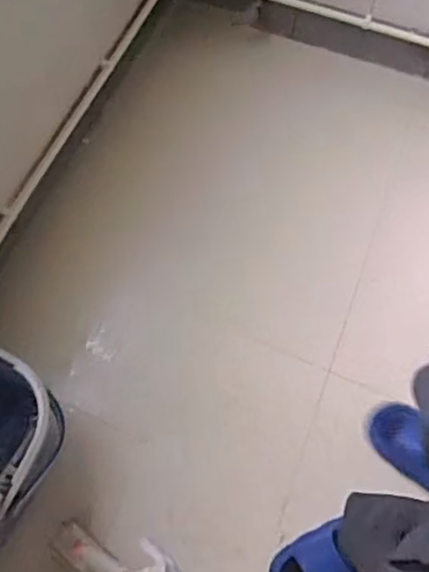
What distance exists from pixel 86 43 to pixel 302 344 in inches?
43.25

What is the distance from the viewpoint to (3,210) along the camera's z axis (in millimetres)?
1478

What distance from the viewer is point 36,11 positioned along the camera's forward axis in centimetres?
161.5

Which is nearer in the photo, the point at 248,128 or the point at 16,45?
the point at 16,45

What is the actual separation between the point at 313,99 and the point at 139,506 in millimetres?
1290

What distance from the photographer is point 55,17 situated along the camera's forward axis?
65.58 inches

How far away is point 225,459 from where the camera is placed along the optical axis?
147.8 cm

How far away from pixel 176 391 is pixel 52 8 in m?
1.114

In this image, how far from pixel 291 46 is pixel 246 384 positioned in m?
1.065

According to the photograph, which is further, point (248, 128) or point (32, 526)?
point (248, 128)

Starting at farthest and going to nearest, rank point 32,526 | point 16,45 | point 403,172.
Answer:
point 403,172 → point 16,45 → point 32,526

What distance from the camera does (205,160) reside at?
6.469ft

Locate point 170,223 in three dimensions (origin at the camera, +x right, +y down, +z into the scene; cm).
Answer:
(-14.2, -21.0, 194.5)

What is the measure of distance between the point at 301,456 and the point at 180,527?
1.023 feet

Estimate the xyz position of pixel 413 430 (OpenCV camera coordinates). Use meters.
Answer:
(0.434, 0.303, 1.434)

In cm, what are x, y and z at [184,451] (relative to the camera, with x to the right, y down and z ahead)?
(-7.2, 36.8, 148.6)

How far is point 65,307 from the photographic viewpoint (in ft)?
5.515

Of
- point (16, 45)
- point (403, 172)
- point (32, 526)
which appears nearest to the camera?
point (32, 526)

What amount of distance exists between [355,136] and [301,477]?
1.047 metres

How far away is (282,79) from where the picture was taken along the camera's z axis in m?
1.916

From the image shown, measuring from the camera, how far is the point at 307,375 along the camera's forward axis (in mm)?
1568

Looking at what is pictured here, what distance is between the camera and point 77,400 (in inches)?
59.99
